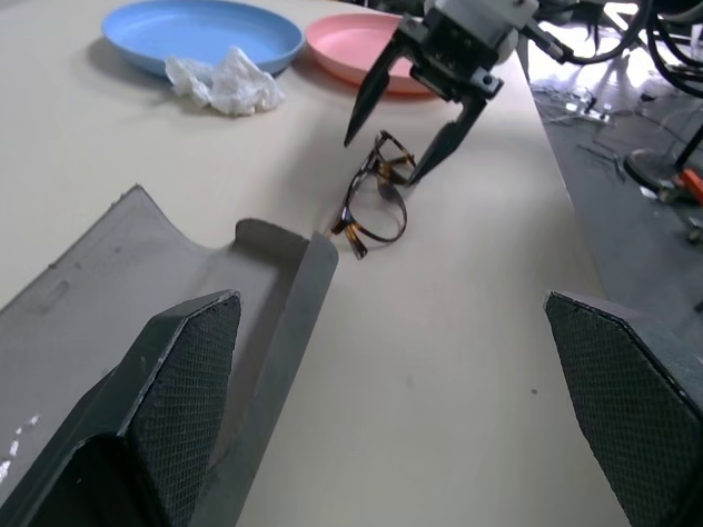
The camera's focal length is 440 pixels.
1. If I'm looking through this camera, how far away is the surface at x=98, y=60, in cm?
Approx. 42.0 centimetres.
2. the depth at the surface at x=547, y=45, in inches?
Approx. 11.0 inches.
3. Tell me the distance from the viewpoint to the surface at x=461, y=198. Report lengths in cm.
Approx. 31.6 centimetres.
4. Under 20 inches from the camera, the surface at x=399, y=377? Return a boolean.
True
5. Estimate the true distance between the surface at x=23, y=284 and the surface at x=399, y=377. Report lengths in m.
Approx. 0.191 metres.
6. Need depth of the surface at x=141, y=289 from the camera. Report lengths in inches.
Approx. 8.8 inches.
